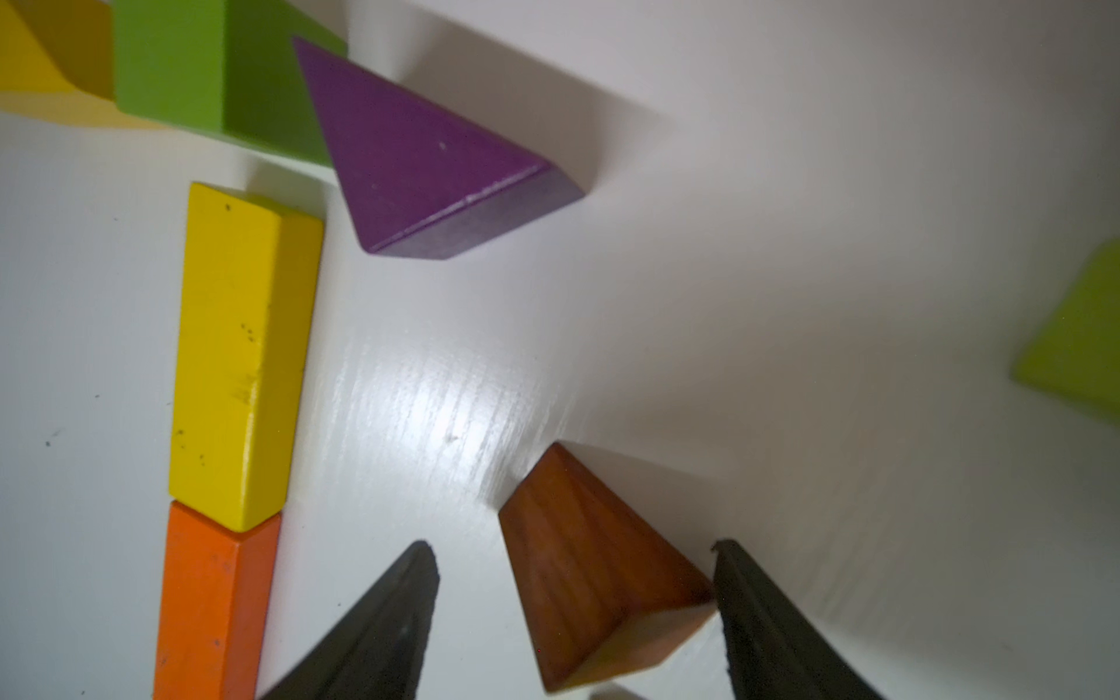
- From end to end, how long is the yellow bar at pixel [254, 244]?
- about 9.2 cm
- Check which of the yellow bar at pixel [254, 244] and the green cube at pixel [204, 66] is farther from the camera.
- the yellow bar
